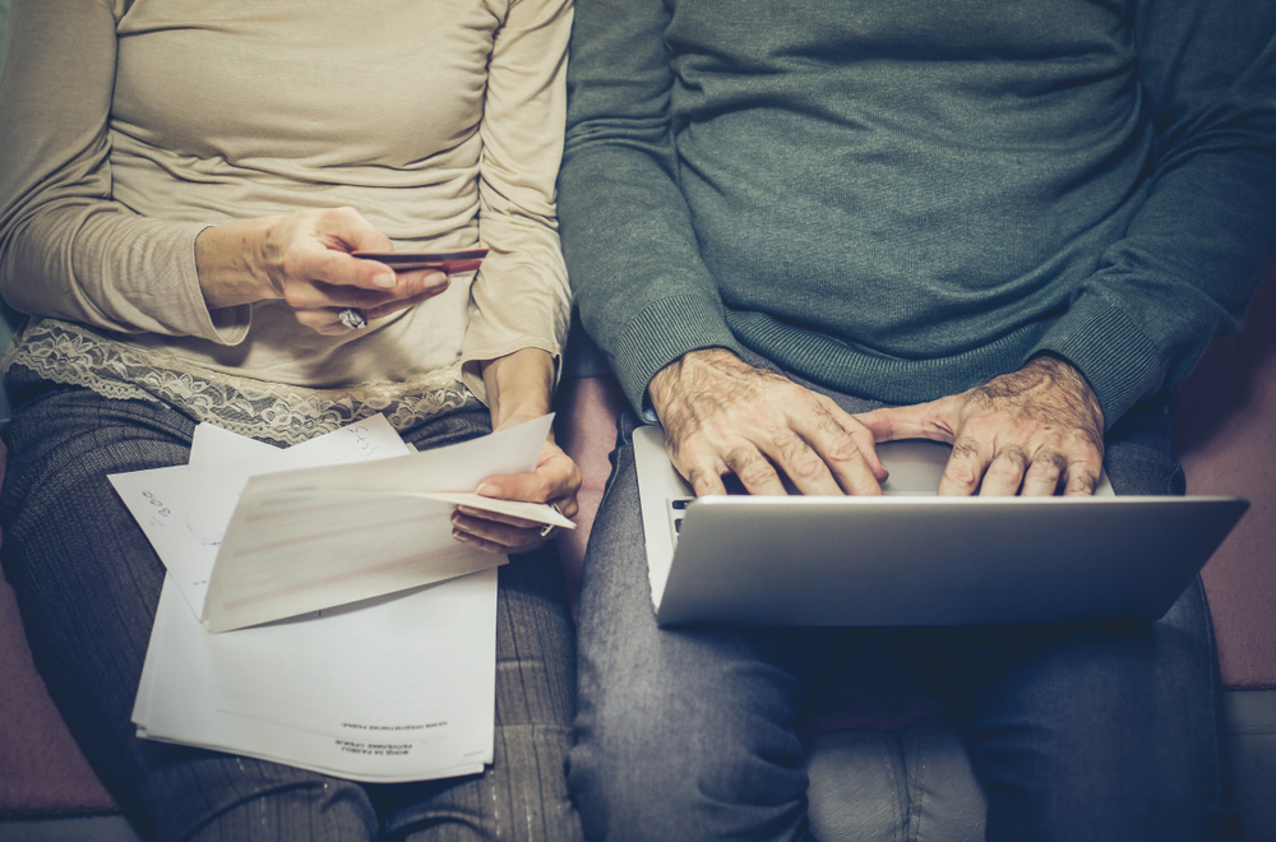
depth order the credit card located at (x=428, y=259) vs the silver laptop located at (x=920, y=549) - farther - The credit card
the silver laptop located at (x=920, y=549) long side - 12.6in
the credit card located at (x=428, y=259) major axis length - 3.3in
